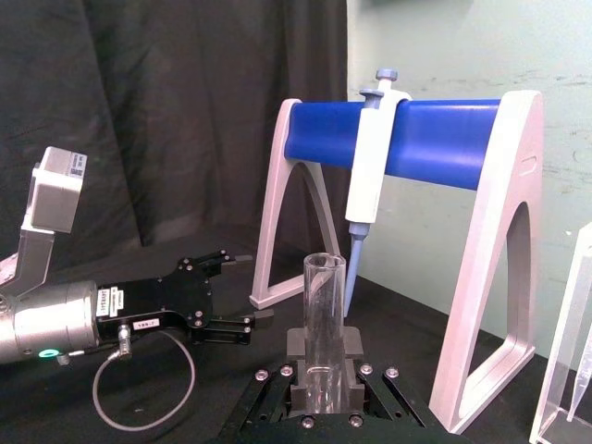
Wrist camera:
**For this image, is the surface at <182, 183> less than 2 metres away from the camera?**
yes

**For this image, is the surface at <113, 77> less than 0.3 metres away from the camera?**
no

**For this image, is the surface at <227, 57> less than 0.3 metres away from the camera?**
no

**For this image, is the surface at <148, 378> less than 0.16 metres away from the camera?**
no

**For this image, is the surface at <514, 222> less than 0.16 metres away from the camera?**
no

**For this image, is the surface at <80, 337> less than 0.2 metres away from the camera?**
no

